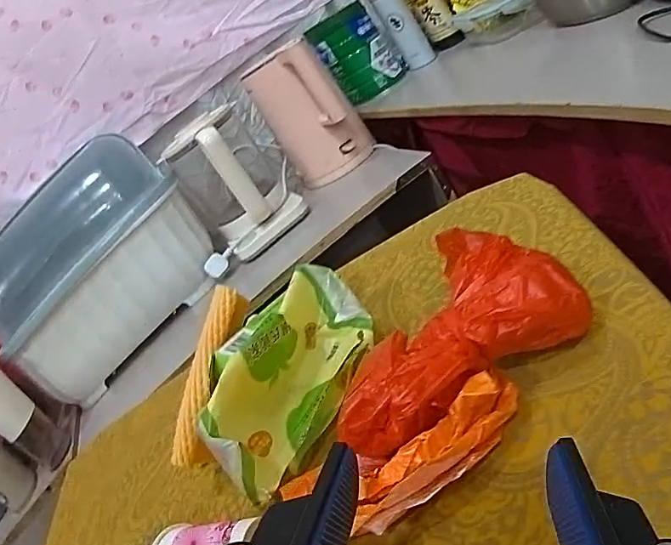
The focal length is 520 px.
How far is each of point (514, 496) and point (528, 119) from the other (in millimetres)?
496

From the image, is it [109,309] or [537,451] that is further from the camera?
[109,309]

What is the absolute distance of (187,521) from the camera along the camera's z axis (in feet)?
1.245

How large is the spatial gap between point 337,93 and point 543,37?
1.105 ft

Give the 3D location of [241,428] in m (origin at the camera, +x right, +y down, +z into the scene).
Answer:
(-0.060, 0.092, 0.308)

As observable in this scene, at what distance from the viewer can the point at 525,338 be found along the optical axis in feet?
0.846

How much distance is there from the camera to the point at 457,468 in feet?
0.799

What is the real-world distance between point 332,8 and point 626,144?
723 mm

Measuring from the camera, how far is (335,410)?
34.9cm

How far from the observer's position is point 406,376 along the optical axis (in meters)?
0.267

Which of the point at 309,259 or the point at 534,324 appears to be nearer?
the point at 534,324

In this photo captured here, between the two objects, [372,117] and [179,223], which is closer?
[179,223]

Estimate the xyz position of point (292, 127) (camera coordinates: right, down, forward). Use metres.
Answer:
(-0.077, -0.240, 0.860)

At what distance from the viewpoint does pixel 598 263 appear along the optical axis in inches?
12.68

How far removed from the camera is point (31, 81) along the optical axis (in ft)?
2.654

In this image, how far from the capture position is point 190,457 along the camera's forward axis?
35.9cm

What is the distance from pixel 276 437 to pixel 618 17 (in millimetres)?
717
